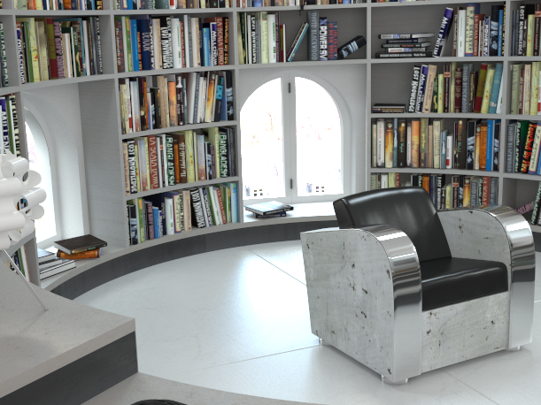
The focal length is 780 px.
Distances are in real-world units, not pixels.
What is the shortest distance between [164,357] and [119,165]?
157cm

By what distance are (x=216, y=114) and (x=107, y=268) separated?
131 cm

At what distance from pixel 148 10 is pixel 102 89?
1.90 feet

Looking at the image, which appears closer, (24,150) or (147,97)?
(24,150)

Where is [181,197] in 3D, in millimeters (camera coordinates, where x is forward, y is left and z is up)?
(5332, 611, 33)

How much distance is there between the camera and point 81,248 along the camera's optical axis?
4.73 meters

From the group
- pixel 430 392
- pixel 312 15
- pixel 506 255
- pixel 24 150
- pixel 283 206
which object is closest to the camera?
pixel 430 392

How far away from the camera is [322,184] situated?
3326 cm

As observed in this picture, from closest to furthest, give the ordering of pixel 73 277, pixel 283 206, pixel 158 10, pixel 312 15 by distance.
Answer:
1. pixel 73 277
2. pixel 158 10
3. pixel 312 15
4. pixel 283 206

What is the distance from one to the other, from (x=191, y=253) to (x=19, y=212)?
325 cm

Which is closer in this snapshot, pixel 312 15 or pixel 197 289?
pixel 197 289

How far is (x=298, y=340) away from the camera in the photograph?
12.8 feet

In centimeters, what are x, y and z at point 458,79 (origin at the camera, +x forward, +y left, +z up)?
(541, -127, 84)

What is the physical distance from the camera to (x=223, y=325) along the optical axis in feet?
13.5

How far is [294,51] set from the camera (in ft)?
18.0

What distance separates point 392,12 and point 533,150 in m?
1.41

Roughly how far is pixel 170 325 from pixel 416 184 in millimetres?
2328

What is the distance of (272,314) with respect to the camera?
4277 millimetres

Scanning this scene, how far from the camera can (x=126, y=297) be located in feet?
15.1

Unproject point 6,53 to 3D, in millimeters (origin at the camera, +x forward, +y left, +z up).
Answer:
(3909, 1334, 755)

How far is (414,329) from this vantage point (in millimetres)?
3370

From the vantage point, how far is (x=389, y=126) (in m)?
5.58

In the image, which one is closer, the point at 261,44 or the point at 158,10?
the point at 158,10
